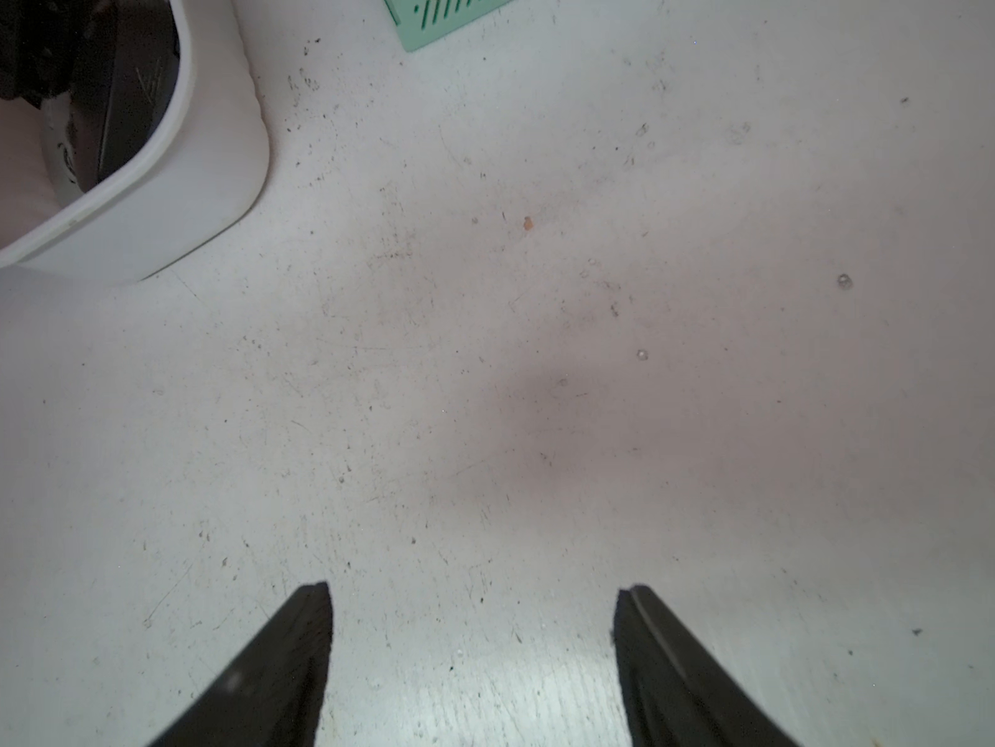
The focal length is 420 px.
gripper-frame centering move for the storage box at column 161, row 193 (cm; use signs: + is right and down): (-16, -7)
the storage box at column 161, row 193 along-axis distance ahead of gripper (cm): 15
